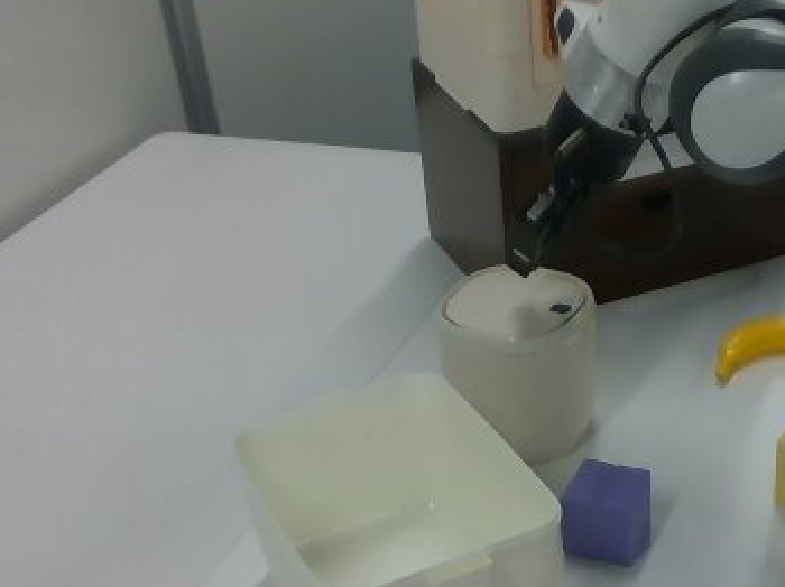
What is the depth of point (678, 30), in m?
0.955
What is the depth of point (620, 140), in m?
1.039
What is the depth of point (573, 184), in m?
1.073
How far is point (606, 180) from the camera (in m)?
1.068
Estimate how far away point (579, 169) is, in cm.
105.7
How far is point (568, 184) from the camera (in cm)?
107.0
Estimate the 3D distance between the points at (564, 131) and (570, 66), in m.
0.049
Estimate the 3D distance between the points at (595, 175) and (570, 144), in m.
0.032
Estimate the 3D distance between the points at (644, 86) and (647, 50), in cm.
2.7
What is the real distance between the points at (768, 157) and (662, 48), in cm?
13.3
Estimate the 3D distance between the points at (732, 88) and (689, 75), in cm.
3.7
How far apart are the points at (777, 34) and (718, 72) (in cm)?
4.7
